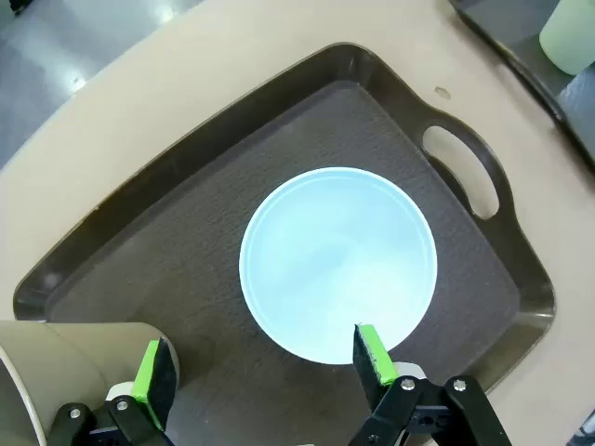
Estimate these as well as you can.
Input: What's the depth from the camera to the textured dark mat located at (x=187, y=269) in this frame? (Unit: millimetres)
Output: 248 millimetres
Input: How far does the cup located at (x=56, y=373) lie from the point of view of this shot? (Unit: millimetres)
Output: 98 millimetres
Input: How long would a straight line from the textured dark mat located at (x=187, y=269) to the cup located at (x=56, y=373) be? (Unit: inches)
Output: 6.0 inches
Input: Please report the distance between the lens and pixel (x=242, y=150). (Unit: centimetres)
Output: 26.1 centimetres
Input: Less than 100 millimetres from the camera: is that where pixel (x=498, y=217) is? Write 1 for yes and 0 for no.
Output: 0
